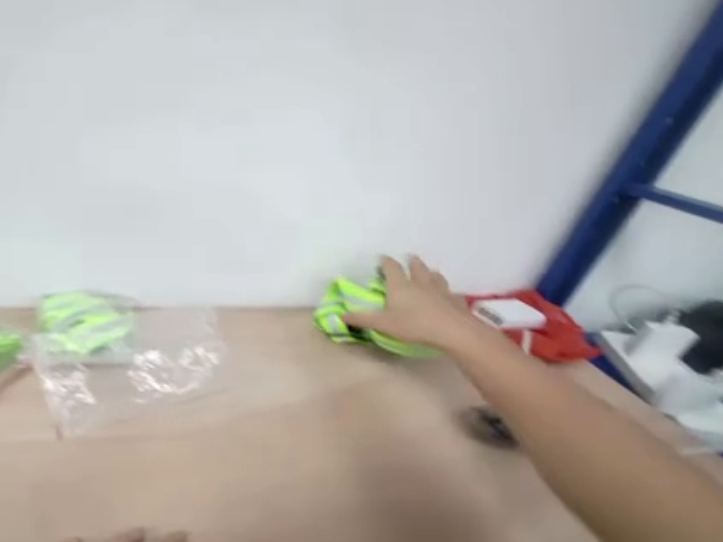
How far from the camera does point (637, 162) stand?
2.283 ft

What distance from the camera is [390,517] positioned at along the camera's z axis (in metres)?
0.396

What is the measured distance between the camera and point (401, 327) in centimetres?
48.4

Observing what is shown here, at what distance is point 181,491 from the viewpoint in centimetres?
36.4

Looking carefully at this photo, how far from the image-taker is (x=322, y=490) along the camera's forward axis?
1.318 ft

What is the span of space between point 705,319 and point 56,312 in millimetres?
907

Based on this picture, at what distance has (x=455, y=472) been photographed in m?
0.463

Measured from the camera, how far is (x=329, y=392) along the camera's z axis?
519 millimetres

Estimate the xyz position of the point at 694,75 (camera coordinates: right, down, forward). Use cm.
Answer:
(32.8, -26.3, 64.3)

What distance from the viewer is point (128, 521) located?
327 millimetres

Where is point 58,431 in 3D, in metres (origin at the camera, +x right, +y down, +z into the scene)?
(-0.246, 0.175, 0.385)

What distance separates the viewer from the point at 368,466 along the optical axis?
443 mm

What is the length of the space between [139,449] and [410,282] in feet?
1.019

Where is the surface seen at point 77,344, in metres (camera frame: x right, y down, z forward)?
(-0.261, 0.090, 0.442)
